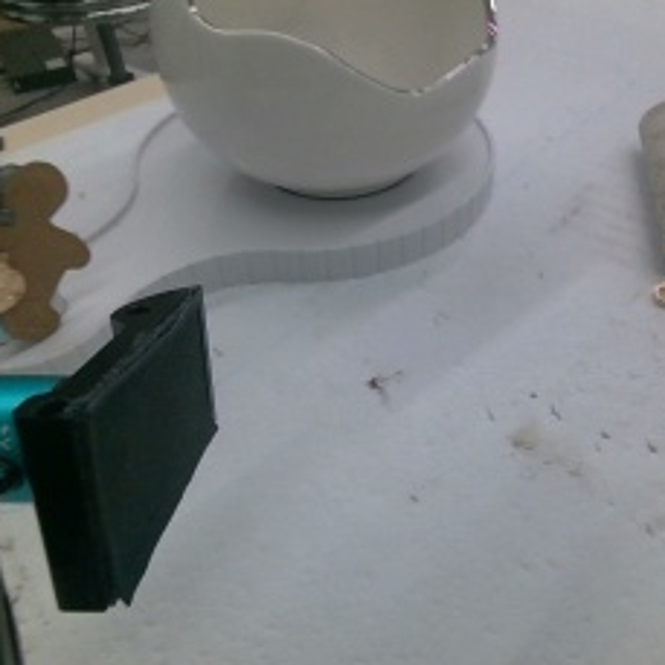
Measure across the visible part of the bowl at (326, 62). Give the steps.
Real span ≈ 11.9 cm
Opposite edges: (166, 82), (489, 82)
Span in the image = 489 - 166 = 323 px
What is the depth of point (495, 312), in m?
0.235
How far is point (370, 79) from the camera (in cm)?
20.5
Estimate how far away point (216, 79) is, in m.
0.211
